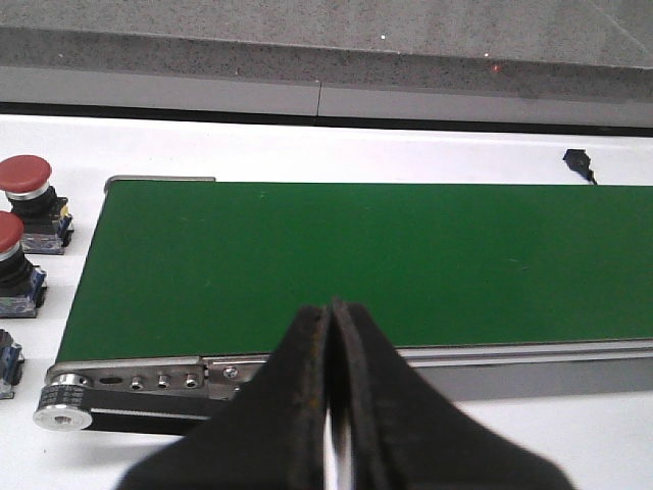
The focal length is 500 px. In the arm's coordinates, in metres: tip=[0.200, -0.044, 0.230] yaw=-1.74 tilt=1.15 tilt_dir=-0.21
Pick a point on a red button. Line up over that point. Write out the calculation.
Red button: at (23, 173)
Going straight down, the gripper lands: below the image
Gap right in the image ≈ -0.198 m
Gap up in the image ≈ 0.222 m
Image right, in the arm's axes = (cos(yaw), sin(yaw)) = (cos(-1.74), sin(-1.74)) = (-0.168, -0.986)
Image up, in the arm's axes = (-sin(yaw), cos(yaw)) = (0.986, -0.168)
Move = gap right · image right + gap up · image up = -0.198 · (-0.168, -0.986) + 0.222 · (0.986, -0.168) = (0.252, 0.158) m
Target = tip + move = (0.200, -0.044) + (0.252, 0.158) = (0.452, 0.114) m
Length of the move = √(0.252² + 0.158²) = 0.297 m
Already lined up (within 0.02 m)? 0.297 ≥ 0.02, so no
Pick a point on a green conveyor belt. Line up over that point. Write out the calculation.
Green conveyor belt: at (200, 267)
Going straight down, the gripper lands: below the image
Gap right in the image ≈ -0.064 m
Gap up in the image ≈ 0.152 m
Image right, in the arm's axes = (cos(yaw), sin(yaw)) = (cos(-1.74), sin(-1.74)) = (-0.168, -0.986)
Image up, in the arm's axes = (-sin(yaw), cos(yaw)) = (0.986, -0.168)
Move = gap right · image right + gap up · image up = -0.064 · (-0.168, -0.986) + 0.152 · (0.986, -0.168) = (0.161, 0.038) m
Target = tip + move = (0.200, -0.044) + (0.161, 0.038) = (0.361, -0.006) m
Length of the move = √(0.161² + 0.038²) = 0.165 m
Already lined up (within 0.02 m)? 0.165 ≥ 0.02, so no
